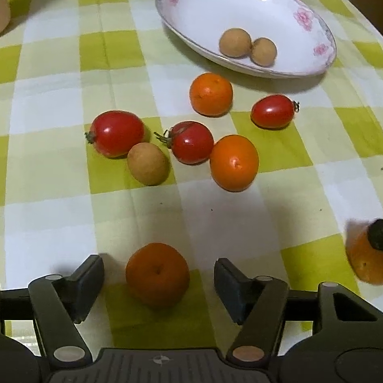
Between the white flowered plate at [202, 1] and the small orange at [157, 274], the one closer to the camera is the small orange.
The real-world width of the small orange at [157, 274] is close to 3 cm.
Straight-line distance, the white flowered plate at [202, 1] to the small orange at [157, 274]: 28 cm.
